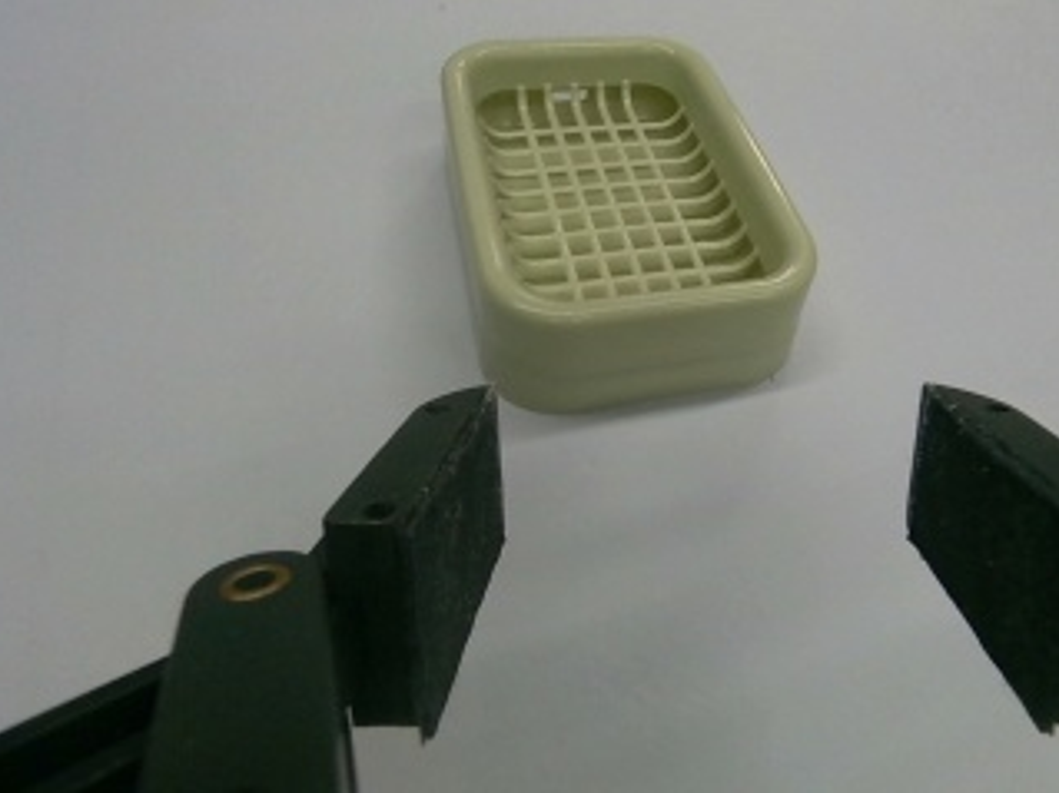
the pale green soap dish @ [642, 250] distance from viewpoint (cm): 19.9
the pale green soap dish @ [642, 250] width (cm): 8.5
